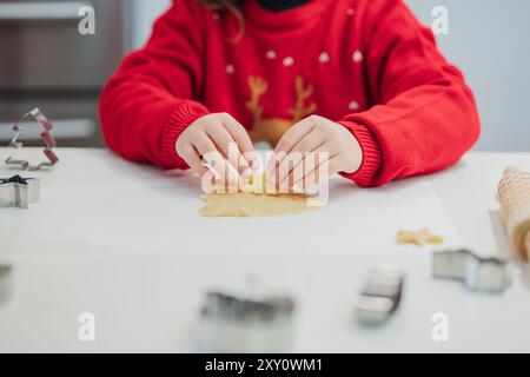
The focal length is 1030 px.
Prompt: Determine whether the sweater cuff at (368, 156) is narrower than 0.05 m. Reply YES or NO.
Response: NO.

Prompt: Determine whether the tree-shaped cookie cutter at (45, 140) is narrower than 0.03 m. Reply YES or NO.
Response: NO.

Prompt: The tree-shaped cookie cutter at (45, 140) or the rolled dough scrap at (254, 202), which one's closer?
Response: Should be the rolled dough scrap.

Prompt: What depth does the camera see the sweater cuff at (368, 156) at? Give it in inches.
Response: I'd say 42.1 in.

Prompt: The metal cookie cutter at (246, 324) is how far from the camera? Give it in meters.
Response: It's roughly 0.733 m from the lens.

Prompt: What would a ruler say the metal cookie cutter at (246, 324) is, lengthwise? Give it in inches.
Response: My estimate is 2.6 in.

